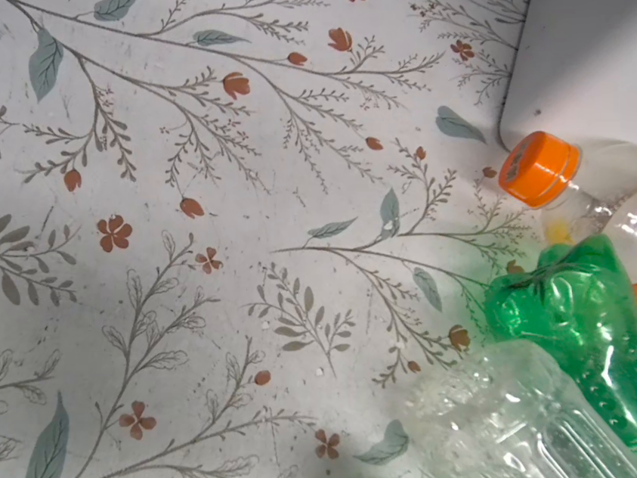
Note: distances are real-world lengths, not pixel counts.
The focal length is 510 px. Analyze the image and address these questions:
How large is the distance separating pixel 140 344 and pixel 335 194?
12.5cm

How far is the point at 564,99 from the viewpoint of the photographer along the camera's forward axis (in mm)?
299

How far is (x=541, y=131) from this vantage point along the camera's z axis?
0.939ft

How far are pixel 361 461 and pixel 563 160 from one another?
162mm

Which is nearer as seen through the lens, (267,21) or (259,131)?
(259,131)

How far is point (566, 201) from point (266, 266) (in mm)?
171

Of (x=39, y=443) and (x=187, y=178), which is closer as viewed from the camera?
(x=39, y=443)

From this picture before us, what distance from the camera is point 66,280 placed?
7.92 inches

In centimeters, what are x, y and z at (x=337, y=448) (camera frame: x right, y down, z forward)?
(0.7, 8.6, 22.4)

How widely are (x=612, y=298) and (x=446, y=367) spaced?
6.8cm

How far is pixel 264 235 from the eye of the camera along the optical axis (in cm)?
25.0

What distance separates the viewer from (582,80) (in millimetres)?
290

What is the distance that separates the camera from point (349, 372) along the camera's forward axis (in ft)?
0.790

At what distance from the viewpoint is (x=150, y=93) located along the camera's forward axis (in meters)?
0.255

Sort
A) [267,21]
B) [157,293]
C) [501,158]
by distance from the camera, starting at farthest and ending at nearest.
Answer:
1. [501,158]
2. [267,21]
3. [157,293]

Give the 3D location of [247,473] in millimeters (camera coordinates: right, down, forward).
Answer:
(-29, 91, 203)

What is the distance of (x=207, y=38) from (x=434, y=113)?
135 mm

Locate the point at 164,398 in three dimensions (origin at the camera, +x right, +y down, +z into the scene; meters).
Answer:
(-0.064, 0.062, 0.200)

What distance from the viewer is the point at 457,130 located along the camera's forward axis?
32.8cm

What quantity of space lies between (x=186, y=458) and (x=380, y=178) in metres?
0.170

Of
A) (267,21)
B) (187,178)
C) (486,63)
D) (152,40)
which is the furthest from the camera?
(486,63)

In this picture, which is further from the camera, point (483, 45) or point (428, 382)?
point (483, 45)

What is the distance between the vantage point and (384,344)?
25.4 centimetres
